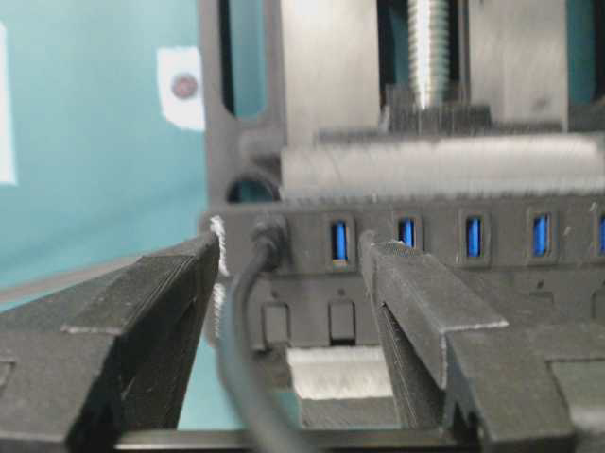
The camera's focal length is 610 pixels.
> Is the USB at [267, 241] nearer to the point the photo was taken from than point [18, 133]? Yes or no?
Yes
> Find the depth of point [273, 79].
23.2 cm
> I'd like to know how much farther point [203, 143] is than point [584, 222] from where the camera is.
5.4 cm
